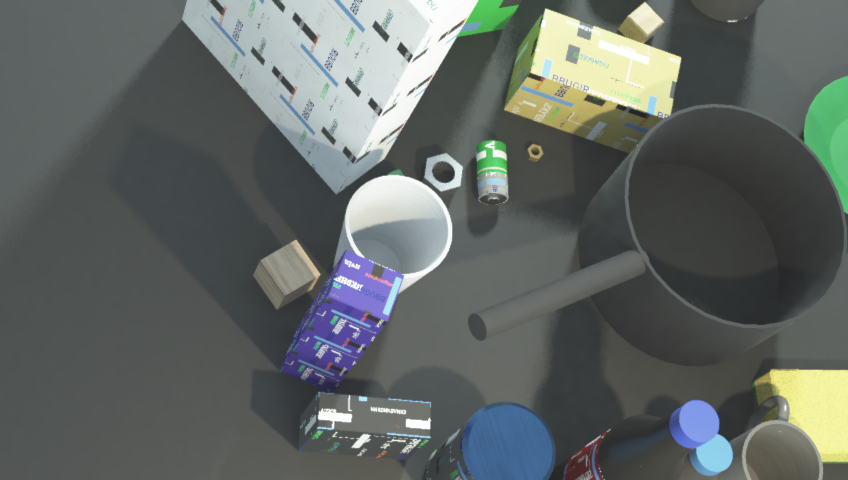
The front-to-back separation from the box located at (342, 321) back to the pot located at (704, 237) is 0.28m.
The depth of the bottle located at (643, 447) is 1.14m.
Looking through the camera, the cube located at (641, 24) is about 1.46m away.
The direct distance between the spot at (115, 286) and the pot located at (704, 237) works out to 0.52m.
The distance between the lens and the spot at (102, 355) is 1.24m.
